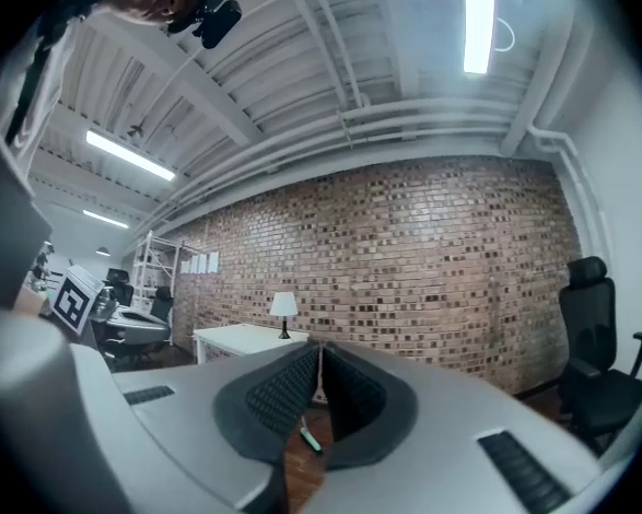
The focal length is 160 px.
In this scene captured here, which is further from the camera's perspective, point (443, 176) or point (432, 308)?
point (443, 176)

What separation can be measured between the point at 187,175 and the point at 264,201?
1688mm

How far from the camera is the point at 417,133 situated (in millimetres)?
1135

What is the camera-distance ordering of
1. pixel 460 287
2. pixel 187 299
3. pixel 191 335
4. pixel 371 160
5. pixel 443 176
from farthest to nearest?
pixel 187 299 → pixel 191 335 → pixel 371 160 → pixel 443 176 → pixel 460 287

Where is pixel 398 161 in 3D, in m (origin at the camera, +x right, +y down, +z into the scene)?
(0.749, -0.933, 1.371)

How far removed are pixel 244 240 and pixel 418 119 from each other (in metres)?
2.14

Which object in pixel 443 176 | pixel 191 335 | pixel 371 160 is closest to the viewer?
pixel 443 176

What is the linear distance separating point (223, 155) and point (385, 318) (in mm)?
2708

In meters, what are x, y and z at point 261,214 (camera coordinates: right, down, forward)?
(-0.691, -0.491, 1.836)

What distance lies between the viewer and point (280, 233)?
5.492 feet

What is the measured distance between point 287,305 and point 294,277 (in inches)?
15.04

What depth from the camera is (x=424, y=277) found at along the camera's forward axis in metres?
1.11

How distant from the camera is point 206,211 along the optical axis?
2.35 m

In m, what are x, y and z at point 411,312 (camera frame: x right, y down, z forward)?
(0.677, 0.416, 1.100)

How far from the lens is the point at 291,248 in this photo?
1.59 metres

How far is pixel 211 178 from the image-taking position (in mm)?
2182

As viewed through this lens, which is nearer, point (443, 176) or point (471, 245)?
point (471, 245)

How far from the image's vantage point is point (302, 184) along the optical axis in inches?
67.58

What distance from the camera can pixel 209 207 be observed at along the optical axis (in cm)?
234.6

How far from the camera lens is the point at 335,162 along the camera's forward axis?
161.5cm

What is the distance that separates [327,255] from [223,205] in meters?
1.83

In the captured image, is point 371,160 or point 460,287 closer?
point 460,287

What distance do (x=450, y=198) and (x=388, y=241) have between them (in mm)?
675
